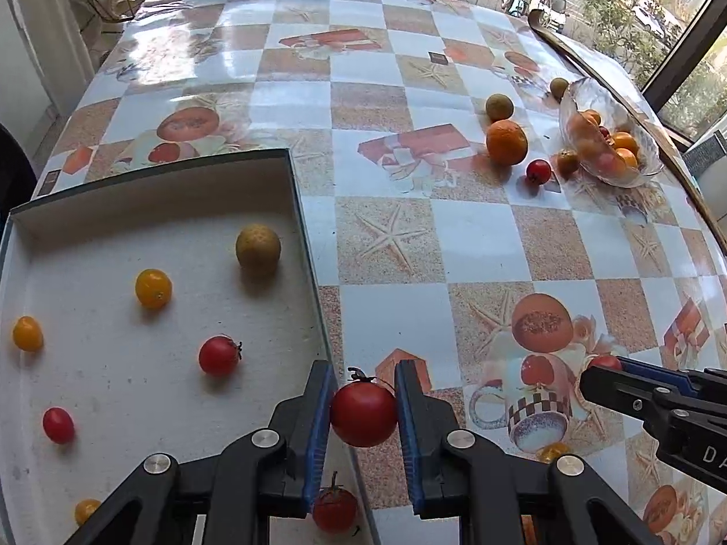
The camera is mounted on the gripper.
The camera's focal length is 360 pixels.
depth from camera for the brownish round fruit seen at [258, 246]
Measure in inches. 7.1 in, roughly.
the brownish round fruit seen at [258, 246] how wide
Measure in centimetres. It's about 2.4 cm across.
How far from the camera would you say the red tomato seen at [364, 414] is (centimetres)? Somewhere near 10.6 cm.
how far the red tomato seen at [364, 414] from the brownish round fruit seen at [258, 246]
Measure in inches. 4.3 in or so.
